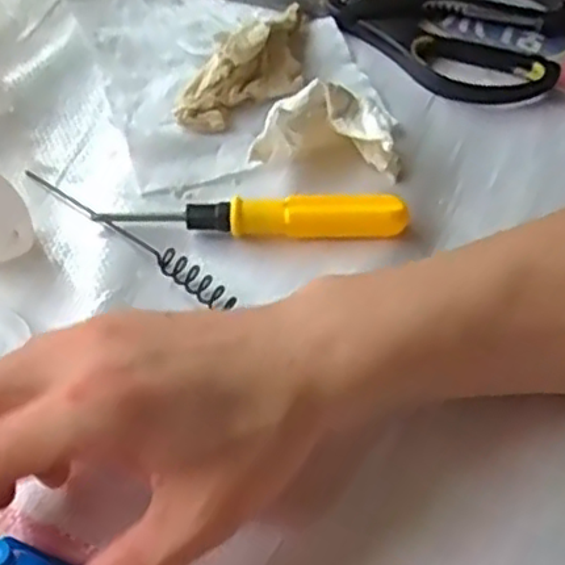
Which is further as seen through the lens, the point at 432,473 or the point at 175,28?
the point at 175,28

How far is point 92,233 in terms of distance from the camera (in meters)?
0.381

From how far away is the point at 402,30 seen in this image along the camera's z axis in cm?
45.5

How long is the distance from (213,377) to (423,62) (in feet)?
0.854

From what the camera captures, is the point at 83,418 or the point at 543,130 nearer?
the point at 83,418

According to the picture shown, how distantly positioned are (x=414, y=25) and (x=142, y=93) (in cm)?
15.6

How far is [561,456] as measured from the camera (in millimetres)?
300

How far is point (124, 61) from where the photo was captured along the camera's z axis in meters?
0.442

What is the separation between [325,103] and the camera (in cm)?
38.4

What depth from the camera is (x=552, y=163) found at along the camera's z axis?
410 mm

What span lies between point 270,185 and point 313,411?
0.173m

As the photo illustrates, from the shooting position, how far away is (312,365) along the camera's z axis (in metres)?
0.256

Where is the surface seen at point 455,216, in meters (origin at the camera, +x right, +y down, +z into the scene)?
(0.084, -0.030, 0.386)

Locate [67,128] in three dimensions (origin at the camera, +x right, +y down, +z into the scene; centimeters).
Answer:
(-11.2, -7.8, 41.8)

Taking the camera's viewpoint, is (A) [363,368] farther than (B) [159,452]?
Yes

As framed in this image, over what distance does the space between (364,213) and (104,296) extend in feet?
0.408

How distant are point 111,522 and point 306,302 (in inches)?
4.45

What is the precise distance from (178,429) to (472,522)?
12.8 centimetres

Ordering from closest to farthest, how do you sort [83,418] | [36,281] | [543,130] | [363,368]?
[83,418]
[363,368]
[36,281]
[543,130]

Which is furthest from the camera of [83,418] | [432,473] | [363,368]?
[432,473]

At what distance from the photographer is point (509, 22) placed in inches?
18.43

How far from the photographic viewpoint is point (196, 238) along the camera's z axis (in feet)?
1.216

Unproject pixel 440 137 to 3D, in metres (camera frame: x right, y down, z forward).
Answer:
(0.081, -0.072, 0.417)
